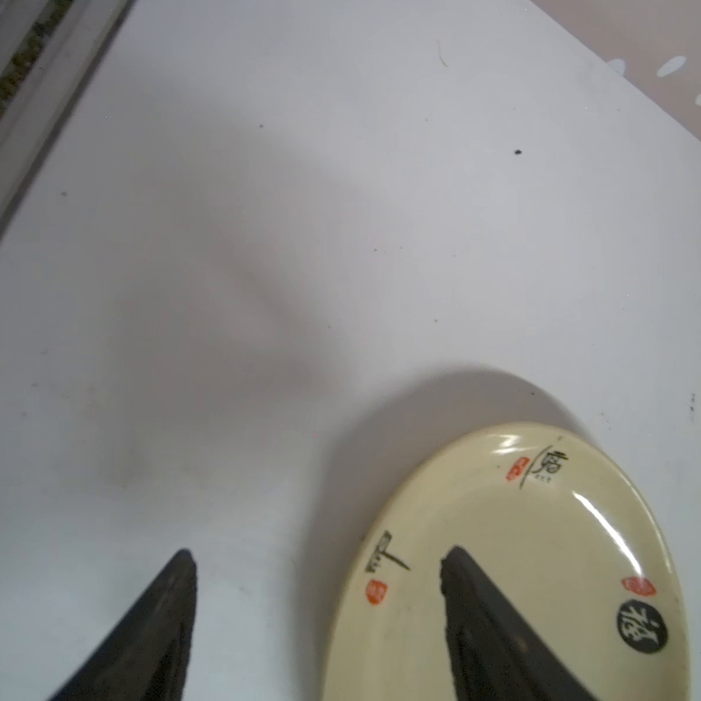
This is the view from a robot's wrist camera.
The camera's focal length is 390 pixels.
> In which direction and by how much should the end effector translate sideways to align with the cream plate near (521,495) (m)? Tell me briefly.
Should be 0.08 m to the right.
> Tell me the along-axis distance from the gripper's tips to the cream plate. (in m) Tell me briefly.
About 0.05 m along the axis.
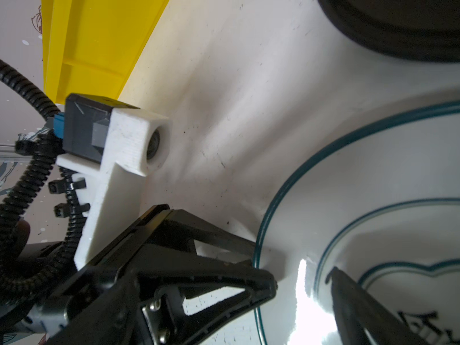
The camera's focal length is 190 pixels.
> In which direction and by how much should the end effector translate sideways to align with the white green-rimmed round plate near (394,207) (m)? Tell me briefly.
Should be 0.07 m to the right.
